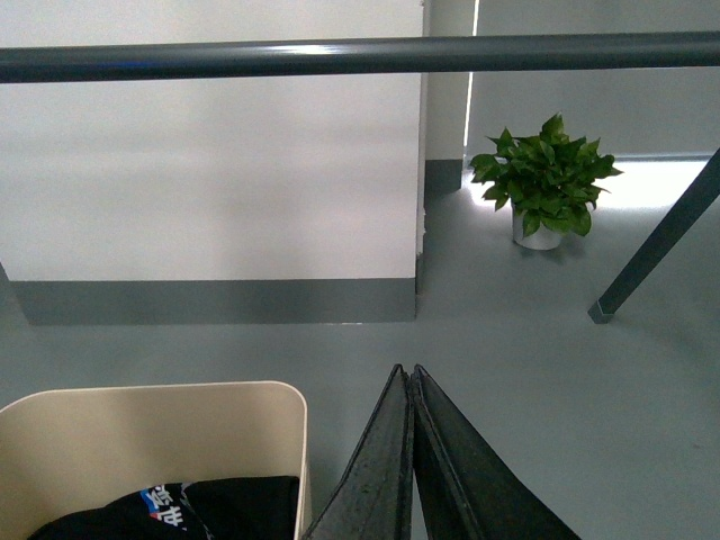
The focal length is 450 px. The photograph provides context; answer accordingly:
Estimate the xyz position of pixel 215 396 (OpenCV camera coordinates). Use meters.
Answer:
(-0.177, 0.148, 0.544)

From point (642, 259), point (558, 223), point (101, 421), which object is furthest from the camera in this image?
point (558, 223)

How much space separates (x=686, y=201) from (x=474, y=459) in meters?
0.848

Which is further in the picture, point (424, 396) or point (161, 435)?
point (161, 435)

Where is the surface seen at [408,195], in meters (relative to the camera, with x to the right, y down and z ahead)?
(0.095, -0.157, 0.878)

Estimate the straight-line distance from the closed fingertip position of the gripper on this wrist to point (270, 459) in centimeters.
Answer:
56.3

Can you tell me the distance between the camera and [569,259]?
126.9cm

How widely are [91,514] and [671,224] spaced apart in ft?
3.213

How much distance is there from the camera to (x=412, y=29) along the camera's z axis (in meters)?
0.711

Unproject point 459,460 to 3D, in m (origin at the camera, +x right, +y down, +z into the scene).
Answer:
(0.016, 0.029, 0.070)

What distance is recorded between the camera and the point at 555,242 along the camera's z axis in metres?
1.330

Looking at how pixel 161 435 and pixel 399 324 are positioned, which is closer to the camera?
pixel 161 435

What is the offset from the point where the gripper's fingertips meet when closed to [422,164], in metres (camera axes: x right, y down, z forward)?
(0.114, -0.241, 0.782)

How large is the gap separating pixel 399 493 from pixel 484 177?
4.301 feet

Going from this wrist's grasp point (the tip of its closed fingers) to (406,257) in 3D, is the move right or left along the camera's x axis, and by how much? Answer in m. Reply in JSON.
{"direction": "right", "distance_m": 0.090}

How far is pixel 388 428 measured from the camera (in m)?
0.078

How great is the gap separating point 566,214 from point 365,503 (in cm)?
130.6

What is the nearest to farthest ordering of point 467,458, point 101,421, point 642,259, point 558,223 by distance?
point 467,458, point 101,421, point 642,259, point 558,223

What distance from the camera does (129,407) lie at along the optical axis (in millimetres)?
549

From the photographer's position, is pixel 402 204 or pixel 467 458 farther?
pixel 402 204

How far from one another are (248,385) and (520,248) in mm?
1035

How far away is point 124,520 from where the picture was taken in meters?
0.562

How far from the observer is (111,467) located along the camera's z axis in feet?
1.960

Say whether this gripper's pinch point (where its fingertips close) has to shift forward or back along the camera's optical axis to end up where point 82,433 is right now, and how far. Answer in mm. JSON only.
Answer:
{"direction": "forward", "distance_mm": 462}

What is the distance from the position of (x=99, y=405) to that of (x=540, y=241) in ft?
3.859

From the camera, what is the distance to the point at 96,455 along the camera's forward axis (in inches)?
22.91

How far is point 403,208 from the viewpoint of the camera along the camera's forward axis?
0.893 metres
